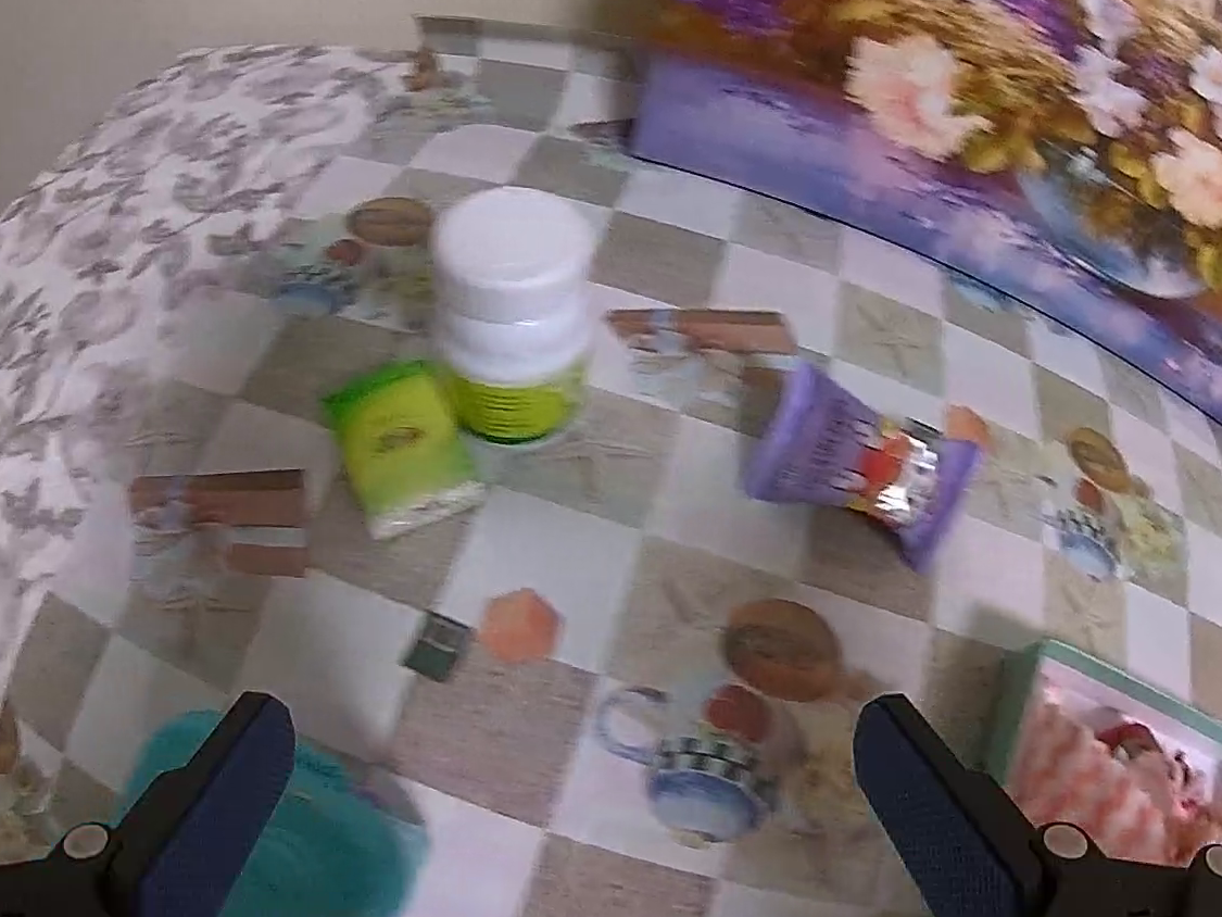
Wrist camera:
Input: If the purple snack packet at (834,451) were knocked straight sideways toward the farther of the photo's left and right edges, which edge would it head for, right or left?
Output: Left.
Input: Suppose the white bottle at (515,254) gets packed so it sits right over the flower painting. In the photo, does the white bottle at (515,254) move right or left?
Output: Right.
Input: Would tapping the flower painting from the right move it closer to the middle of the image?
Output: Yes.
Input: Which of the flower painting or the purple snack packet at (834,451) survives longer if the picture is cropped upward from its bottom?
Output: The flower painting.
Input: If a pan meant to centre the purple snack packet at (834,451) went the right way but far too far, which edge of the view would the purple snack packet at (834,451) drift toward, left or right?
Output: Left.
